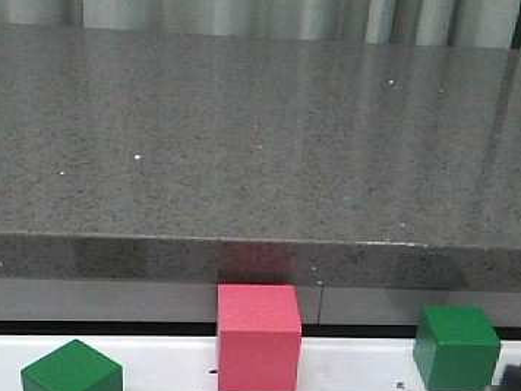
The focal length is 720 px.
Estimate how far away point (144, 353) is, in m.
0.570
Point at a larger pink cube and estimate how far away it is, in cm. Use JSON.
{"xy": [258, 315], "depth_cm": 52.2}
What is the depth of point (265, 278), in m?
0.571
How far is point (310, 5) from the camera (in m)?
1.087
